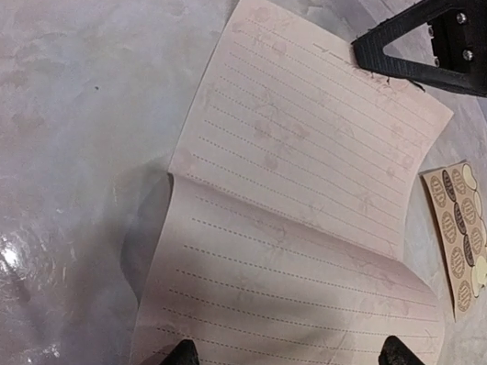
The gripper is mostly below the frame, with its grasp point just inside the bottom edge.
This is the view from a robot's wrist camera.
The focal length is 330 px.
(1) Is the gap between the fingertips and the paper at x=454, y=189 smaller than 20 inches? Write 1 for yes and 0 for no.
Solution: 1
